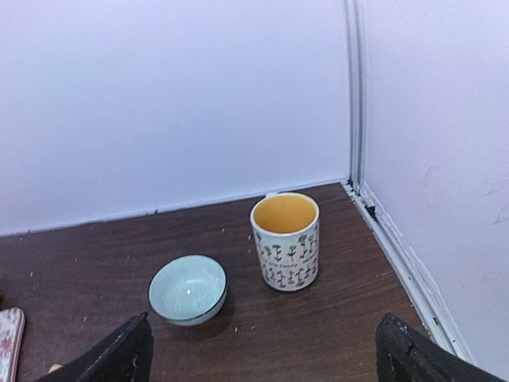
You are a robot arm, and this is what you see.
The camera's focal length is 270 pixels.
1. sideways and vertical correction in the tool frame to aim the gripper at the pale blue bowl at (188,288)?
left 10.8 cm, down 20.0 cm
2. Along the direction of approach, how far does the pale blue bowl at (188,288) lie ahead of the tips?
22.3 cm
